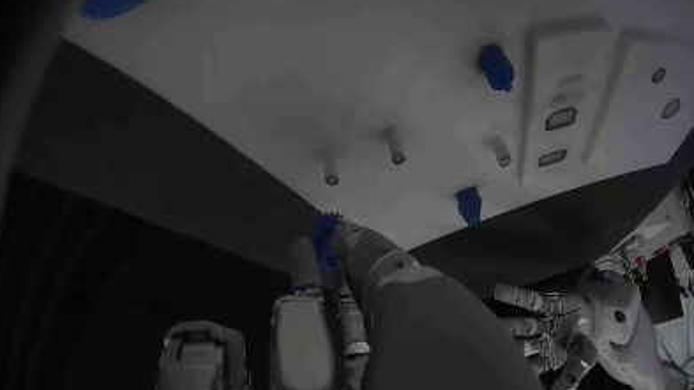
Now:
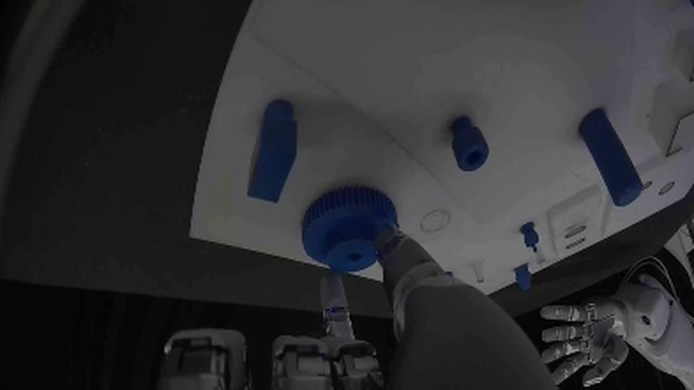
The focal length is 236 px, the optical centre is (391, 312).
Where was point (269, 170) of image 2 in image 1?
moved
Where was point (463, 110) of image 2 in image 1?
moved
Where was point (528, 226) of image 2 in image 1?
[495, 51]
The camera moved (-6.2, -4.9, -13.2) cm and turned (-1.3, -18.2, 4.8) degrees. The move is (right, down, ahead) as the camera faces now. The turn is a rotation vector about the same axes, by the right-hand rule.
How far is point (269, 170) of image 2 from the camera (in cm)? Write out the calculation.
Same point in image 1: it moved, so can't triangulate
Depth ~ 7.2 cm
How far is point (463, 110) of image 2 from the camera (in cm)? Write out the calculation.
Same point in image 1: it moved, so can't triangulate
Depth ~ 8.1 cm
